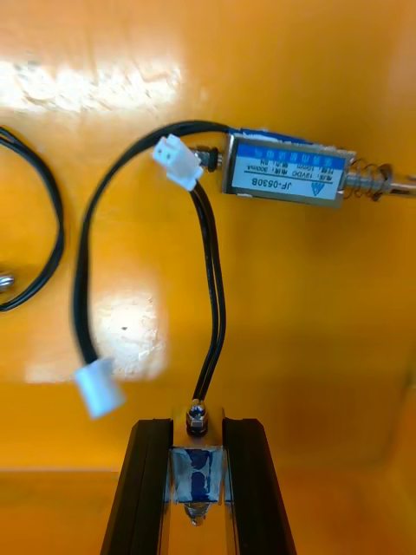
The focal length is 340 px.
The z-distance from the camera to point 369,442 is 0.143 m.
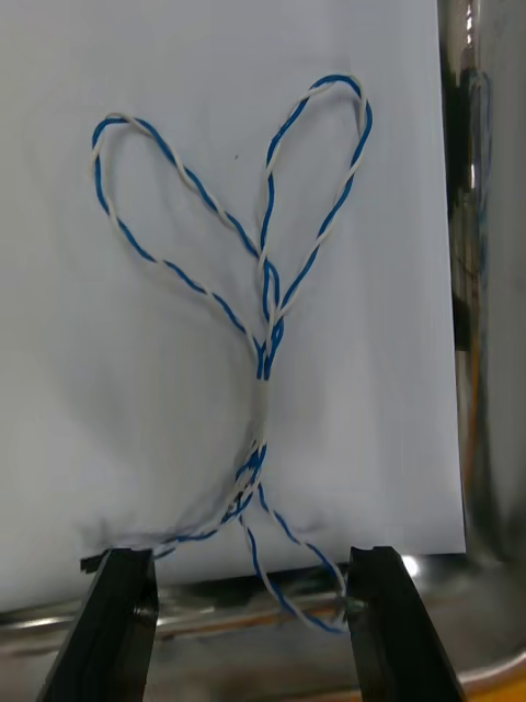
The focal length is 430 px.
The z-distance from the camera to point 282,207 is 0.105 m.
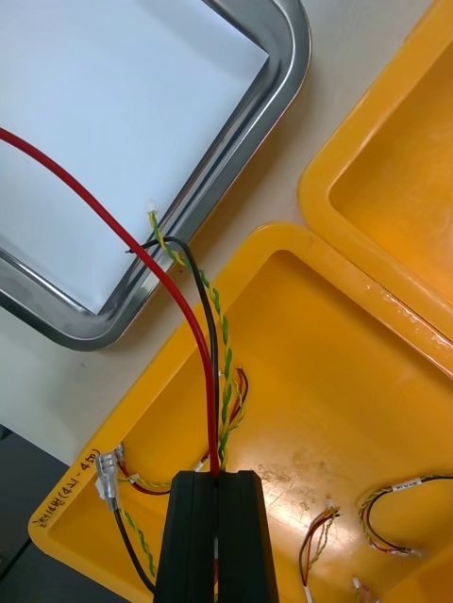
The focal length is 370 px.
The z-distance from the camera to point 21,365 is 0.312 m.
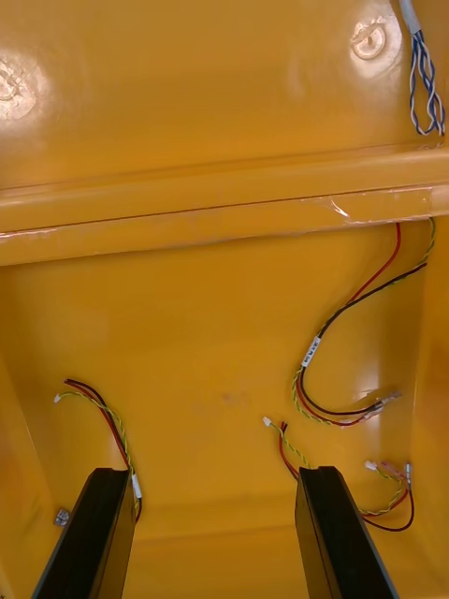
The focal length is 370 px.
The z-distance from the camera to point 19,546 is 0.258 m.
